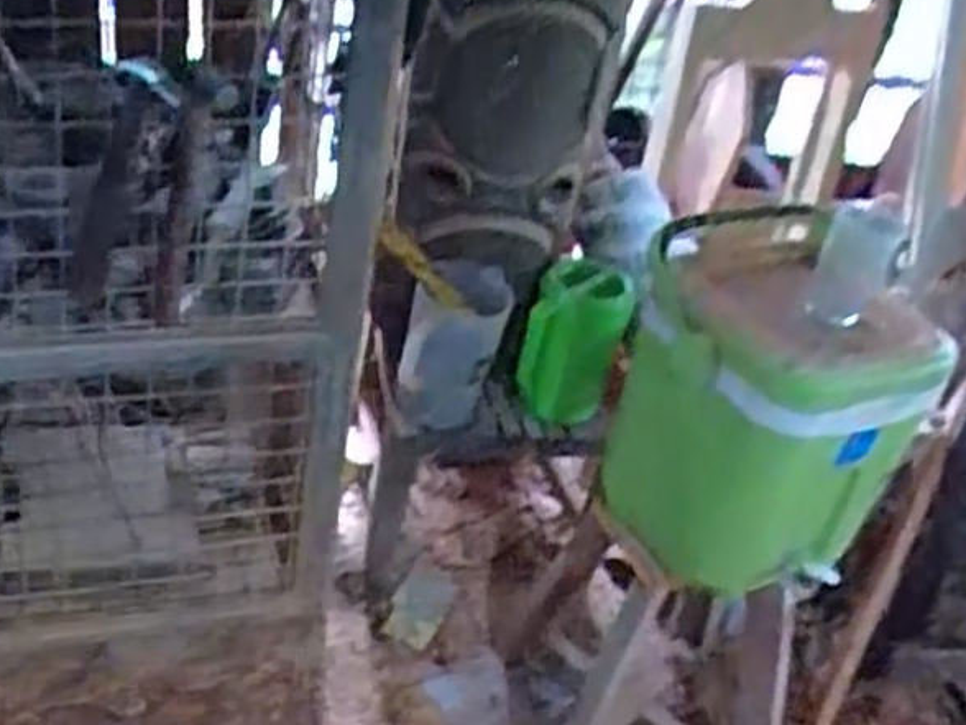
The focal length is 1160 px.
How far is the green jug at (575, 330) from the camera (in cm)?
168.9
